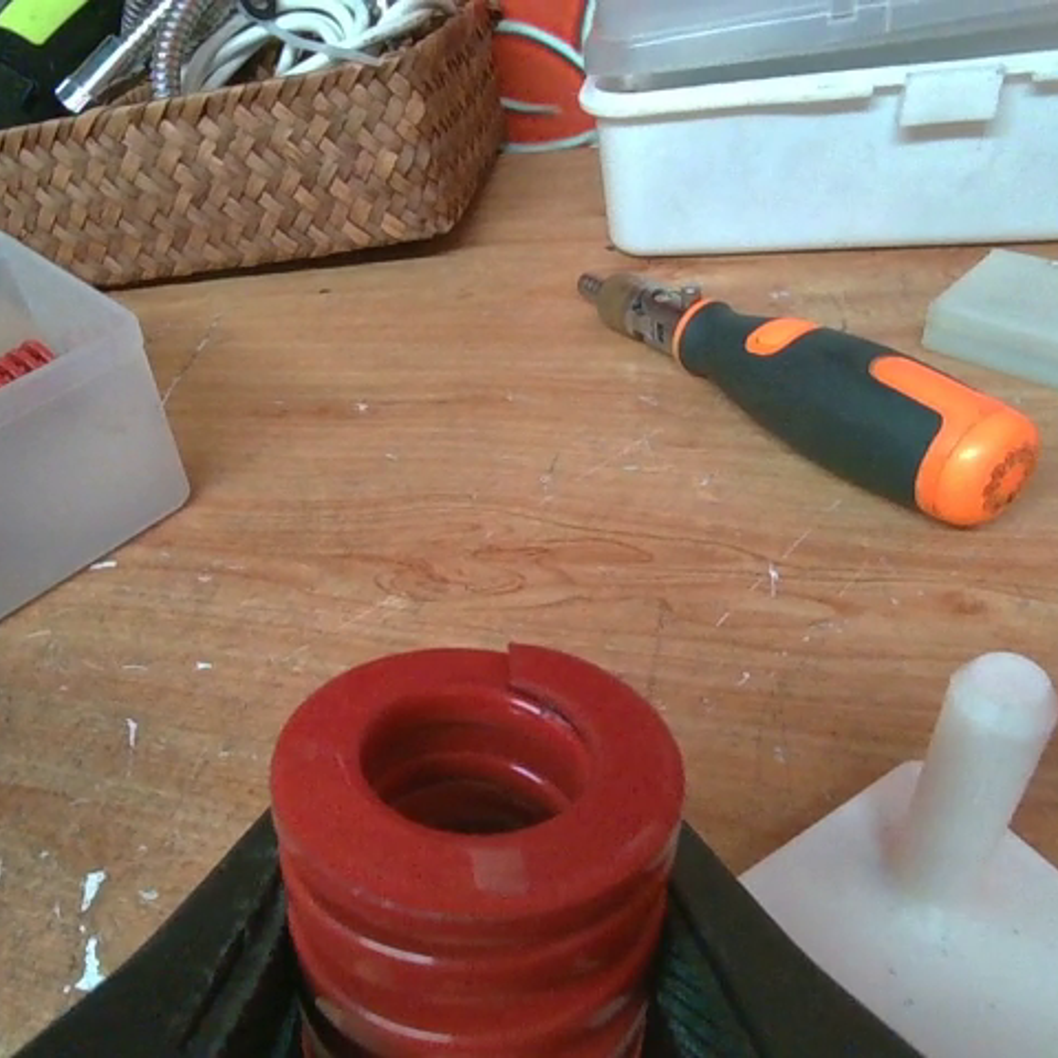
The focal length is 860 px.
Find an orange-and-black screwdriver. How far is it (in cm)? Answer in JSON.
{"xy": [937, 446], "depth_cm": 21.7}
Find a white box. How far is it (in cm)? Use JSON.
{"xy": [1034, 144], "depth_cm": 30.9}
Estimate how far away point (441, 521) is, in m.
0.28
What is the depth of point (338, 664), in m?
0.24
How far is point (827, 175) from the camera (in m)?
0.33
